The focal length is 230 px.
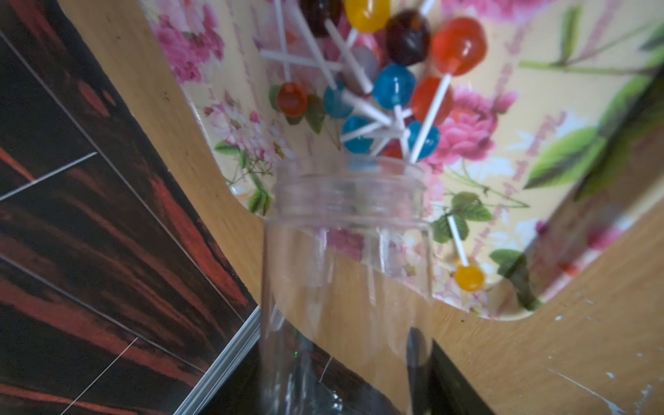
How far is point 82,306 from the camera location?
10.05 inches

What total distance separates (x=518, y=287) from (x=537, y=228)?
1.32 inches

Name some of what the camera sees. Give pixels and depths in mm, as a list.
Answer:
- floral tray [539, 118]: 73 mm
- candies [391, 86]: 84 mm

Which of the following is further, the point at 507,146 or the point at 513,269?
the point at 513,269

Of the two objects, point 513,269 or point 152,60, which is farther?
point 152,60

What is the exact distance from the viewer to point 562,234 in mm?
90

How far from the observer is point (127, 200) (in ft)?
0.878

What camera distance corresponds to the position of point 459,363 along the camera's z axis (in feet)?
0.664

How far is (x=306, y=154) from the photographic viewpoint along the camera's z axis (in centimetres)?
13.3

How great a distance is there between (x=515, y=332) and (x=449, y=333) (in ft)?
0.158

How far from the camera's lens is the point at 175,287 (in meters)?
0.347

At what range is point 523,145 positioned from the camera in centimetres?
8.0

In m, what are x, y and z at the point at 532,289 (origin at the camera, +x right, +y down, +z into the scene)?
(0.087, 0.034, 0.105)

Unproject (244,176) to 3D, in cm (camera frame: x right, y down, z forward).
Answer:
(-7.3, -2.4, 17.9)

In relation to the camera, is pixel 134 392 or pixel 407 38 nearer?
pixel 407 38

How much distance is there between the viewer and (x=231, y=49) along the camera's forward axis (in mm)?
114

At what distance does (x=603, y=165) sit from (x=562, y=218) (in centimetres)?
2.2

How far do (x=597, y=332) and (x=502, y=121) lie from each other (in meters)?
0.117
